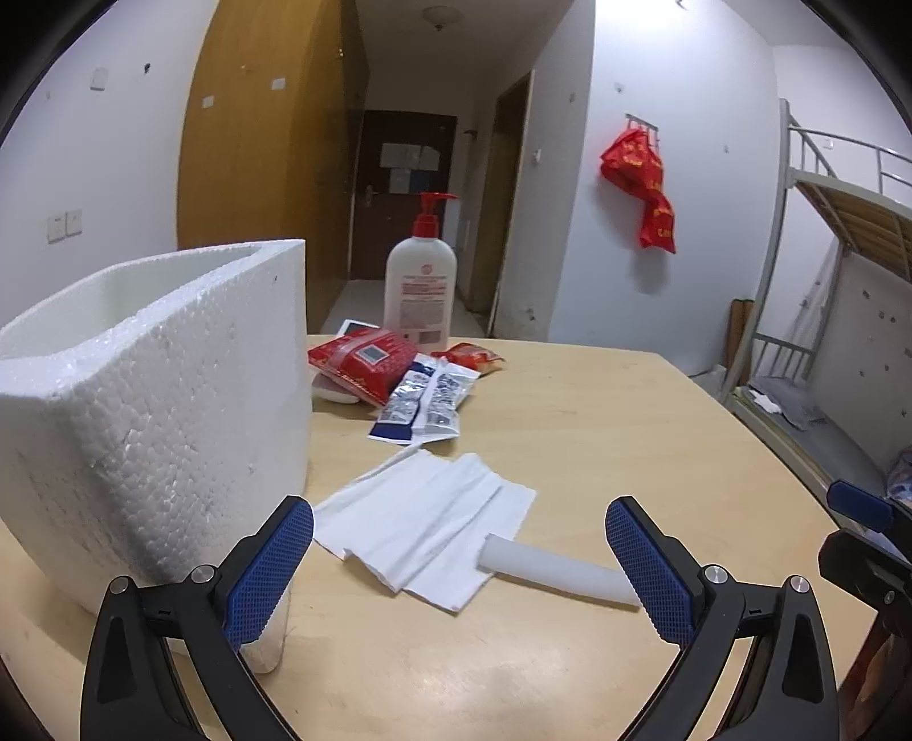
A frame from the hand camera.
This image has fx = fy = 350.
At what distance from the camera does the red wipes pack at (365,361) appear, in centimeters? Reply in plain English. The camera is separated from the red wipes pack at (365,361) by 30.1 centimeters.
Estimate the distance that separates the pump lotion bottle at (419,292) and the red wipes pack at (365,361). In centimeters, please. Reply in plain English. The real-world distance between the pump lotion bottle at (419,292) and the red wipes pack at (365,361) is approximately 12.4 centimeters.
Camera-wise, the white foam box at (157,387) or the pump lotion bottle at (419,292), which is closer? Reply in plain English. Comparing the white foam box at (157,387) with the pump lotion bottle at (419,292), the nearer to the camera is the white foam box.
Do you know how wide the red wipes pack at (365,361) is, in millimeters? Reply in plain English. The width across the red wipes pack at (365,361) works out to 73 millimeters.
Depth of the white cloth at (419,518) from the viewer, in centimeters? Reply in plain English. The distance between the lens and the white cloth at (419,518) is 20.4 centimeters.
